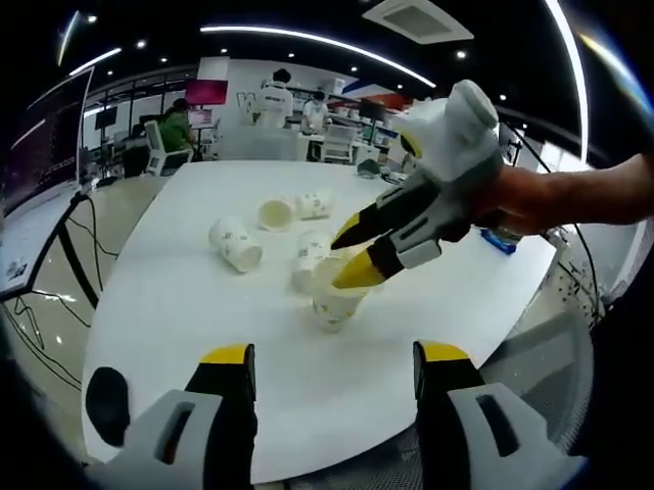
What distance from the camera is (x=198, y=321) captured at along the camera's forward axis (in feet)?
0.808

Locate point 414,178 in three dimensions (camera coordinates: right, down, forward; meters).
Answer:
(0.082, -0.068, 0.202)

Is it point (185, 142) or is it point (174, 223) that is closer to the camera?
point (174, 223)

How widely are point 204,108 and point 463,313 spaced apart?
311.4cm

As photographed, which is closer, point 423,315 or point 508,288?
point 423,315

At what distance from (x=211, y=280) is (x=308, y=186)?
554 millimetres

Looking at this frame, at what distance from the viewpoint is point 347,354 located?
10.17 inches

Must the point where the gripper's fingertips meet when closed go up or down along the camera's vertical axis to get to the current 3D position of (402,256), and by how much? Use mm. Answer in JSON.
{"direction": "up", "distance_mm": 41}

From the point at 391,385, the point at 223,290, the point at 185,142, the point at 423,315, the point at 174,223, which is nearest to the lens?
the point at 391,385

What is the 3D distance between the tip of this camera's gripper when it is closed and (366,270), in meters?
0.081

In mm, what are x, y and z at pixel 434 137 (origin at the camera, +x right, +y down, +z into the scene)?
(69, -74, 123)

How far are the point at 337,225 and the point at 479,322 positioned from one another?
0.412 m

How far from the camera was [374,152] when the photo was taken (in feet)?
9.911

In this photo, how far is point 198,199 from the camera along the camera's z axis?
549 mm

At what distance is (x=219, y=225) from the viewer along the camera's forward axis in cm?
33.9

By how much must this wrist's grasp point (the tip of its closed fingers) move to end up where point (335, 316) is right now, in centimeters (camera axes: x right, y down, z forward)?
(0.5, 3.8, 12.9)

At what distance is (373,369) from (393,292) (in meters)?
0.164

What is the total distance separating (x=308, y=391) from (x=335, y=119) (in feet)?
16.828

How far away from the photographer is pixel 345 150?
289.2cm

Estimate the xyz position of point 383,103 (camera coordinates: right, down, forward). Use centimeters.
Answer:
(138.3, -388.2, 489.7)

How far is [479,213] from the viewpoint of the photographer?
146 mm

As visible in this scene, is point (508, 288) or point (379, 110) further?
point (379, 110)

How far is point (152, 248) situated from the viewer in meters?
0.335

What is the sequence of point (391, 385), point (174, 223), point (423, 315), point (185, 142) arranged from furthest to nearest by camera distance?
point (185, 142) > point (174, 223) > point (423, 315) > point (391, 385)

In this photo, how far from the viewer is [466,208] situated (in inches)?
5.68

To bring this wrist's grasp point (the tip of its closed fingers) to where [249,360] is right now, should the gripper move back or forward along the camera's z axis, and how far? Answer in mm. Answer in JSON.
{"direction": "back", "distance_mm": 35}

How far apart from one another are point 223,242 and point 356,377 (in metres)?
0.288
